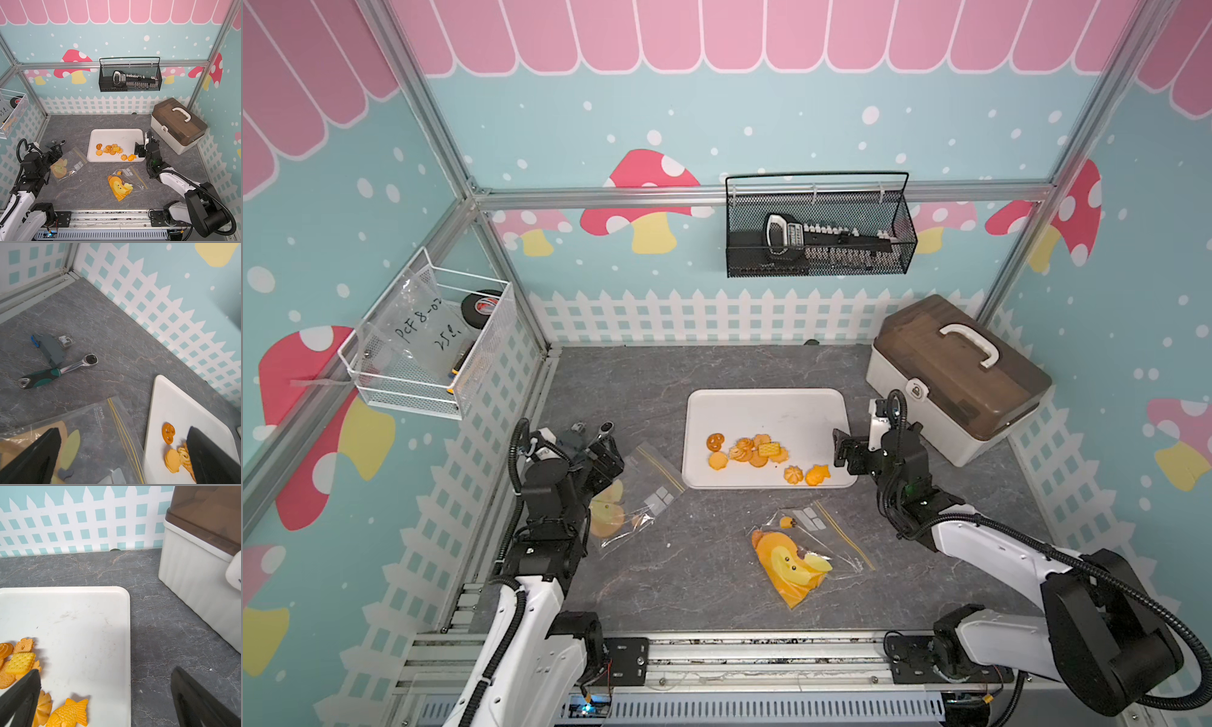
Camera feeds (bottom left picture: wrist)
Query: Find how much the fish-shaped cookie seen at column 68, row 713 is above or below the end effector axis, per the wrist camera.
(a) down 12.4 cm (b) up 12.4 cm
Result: a
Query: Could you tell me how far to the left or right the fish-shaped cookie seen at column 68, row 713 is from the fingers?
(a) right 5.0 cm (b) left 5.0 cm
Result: b
